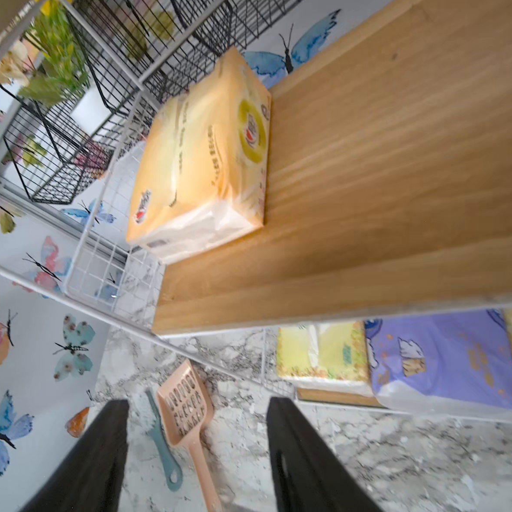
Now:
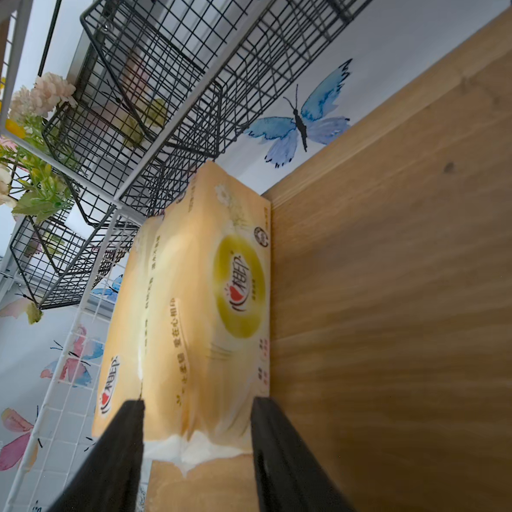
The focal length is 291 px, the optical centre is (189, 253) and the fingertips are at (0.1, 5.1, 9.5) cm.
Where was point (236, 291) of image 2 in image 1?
[250, 134]
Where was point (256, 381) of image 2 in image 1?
[258, 188]
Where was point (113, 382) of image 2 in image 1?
[146, 203]
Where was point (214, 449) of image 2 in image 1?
[233, 214]
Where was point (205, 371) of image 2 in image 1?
[232, 166]
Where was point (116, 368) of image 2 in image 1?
[148, 196]
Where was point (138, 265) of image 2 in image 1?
[166, 127]
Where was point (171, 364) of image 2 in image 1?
[206, 166]
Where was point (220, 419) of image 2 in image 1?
[239, 194]
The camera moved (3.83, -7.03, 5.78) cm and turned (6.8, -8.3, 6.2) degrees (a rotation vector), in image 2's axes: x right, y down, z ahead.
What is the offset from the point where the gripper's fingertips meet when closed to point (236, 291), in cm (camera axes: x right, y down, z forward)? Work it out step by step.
In image 1: (250, 134)
Lens distortion: small, but non-square pixels can throw off triangulation
Depth by eye ≈ 13.2 cm
Right of the camera = (x - centre x) × depth / focal length = (236 - 189) × 13.2 / 291 = 2.1 cm
Down from the camera = (y - centre y) × depth / focal length = (291 - 253) × 13.2 / 291 = 1.7 cm
From the fingertips = (right, down, depth) - fingertips = (2.1, 1.7, 13.2) - (0.1, 5.1, 9.5) = (2.0, -3.4, 3.7) cm
Between the fingers? no
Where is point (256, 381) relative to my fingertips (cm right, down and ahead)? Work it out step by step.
In image 1: (258, 188)
Lens distortion: small, but non-square pixels can throw off triangulation
Depth by eye ≈ 12.0 cm
Right of the camera ≈ 2.7 cm
Down from the camera ≈ 5.0 cm
From the fingertips = (right, down, depth) - fingertips = (2.7, 5.0, 12.0) - (0.1, 5.1, 9.5) = (2.6, -0.1, 2.5) cm
Between the fingers? no
